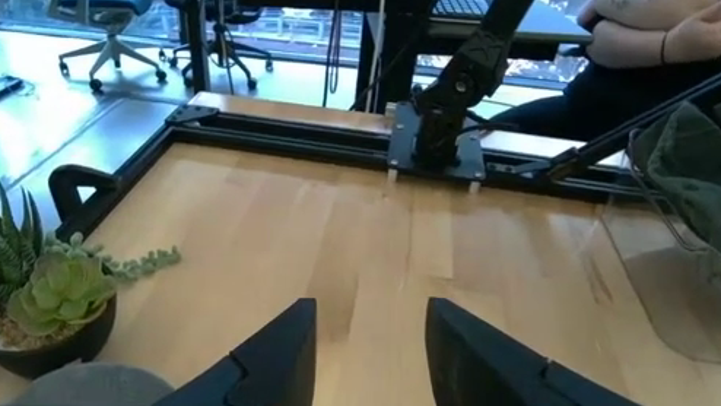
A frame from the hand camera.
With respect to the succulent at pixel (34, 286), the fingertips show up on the right side of the frame.
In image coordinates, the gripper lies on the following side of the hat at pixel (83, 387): right.
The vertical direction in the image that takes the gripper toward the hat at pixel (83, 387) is down.
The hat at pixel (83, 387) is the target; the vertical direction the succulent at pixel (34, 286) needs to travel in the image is down.
